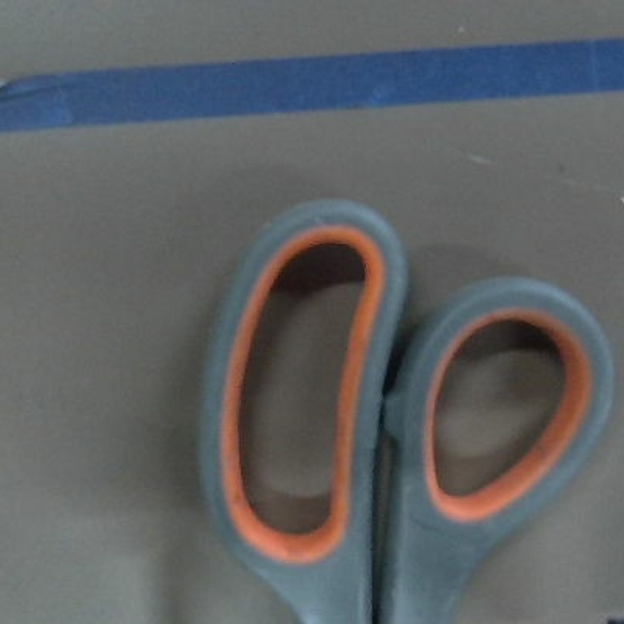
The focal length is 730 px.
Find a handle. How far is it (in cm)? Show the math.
Location: (316, 570)
Edges: (200, 451), (373, 468)
Apparent span = √((373 − 200)² + (468 − 451)²) = 174 px
Real span ≈ 3.5 cm
Distance from the camera = focal length × real span ÷ apparent span = 730 × 3.5 ÷ 174 = 14.7 cm
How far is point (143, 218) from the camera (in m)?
0.140
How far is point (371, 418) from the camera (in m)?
0.142
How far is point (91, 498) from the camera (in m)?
0.146
